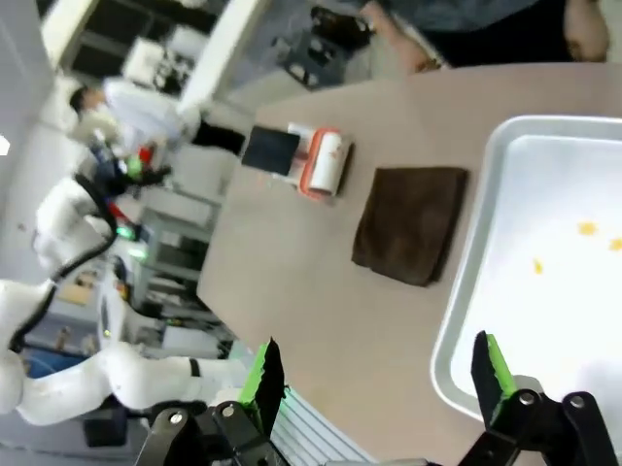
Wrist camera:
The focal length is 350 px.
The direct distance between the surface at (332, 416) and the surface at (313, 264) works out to 264 mm.
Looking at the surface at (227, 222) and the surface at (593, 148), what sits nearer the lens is the surface at (593, 148).
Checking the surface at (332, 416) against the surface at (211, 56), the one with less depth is the surface at (332, 416).
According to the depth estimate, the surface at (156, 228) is 2105 mm from the camera.
